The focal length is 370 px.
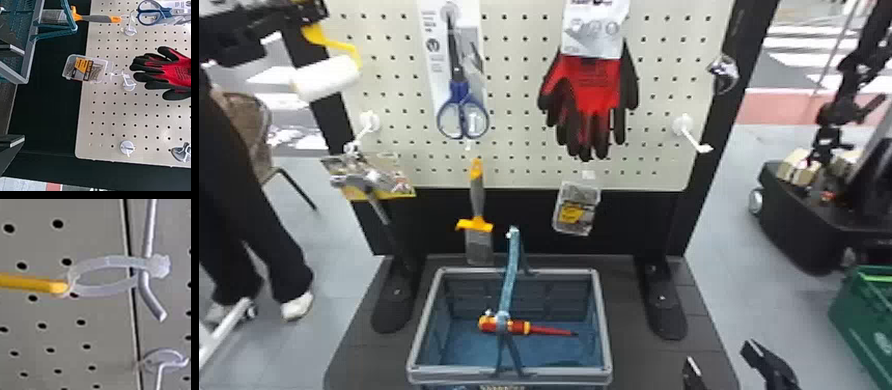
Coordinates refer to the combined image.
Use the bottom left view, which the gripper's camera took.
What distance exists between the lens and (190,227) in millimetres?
219

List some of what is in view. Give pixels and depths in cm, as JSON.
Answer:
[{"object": "metal hook", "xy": [149, 228], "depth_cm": 16.4}]

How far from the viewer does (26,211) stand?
0.711 ft

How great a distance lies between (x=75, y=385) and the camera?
1.111 feet

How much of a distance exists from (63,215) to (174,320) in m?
0.120

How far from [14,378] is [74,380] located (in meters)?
0.051

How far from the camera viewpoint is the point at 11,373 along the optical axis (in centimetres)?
32.6

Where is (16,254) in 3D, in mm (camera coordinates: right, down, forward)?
(-49, -25, 238)

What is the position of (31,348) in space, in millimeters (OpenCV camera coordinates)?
(-49, 42, 302)

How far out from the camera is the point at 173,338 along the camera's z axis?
0.957 feet

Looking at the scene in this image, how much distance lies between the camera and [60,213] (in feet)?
0.710

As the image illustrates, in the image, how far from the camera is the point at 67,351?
30.4cm

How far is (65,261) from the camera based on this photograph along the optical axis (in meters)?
0.244

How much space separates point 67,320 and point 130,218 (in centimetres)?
10.0
